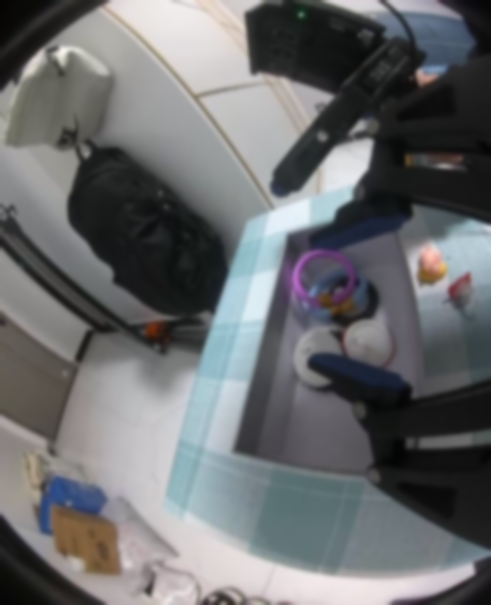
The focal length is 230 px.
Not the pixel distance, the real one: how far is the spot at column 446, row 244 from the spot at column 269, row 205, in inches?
15.1 in.
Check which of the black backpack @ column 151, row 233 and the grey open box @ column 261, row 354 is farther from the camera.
The black backpack.
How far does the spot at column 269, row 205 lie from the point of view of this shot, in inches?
18.9 in.
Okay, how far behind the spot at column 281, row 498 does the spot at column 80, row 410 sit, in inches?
43.5 in.
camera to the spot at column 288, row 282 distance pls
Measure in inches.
7.5 in.
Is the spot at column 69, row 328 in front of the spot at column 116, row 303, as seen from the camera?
No.
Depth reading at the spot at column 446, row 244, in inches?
6.6 in.
